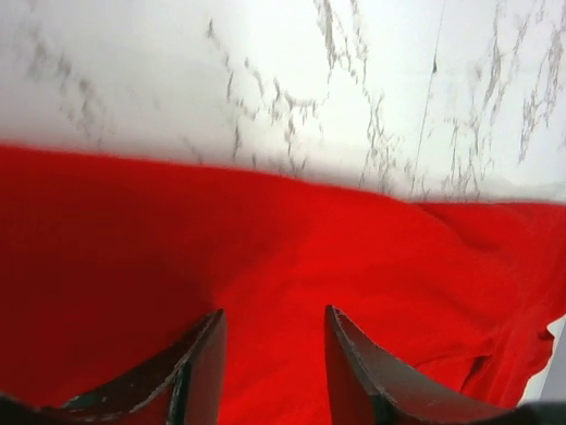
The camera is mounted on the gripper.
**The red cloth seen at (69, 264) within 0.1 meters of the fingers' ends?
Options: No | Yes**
Yes

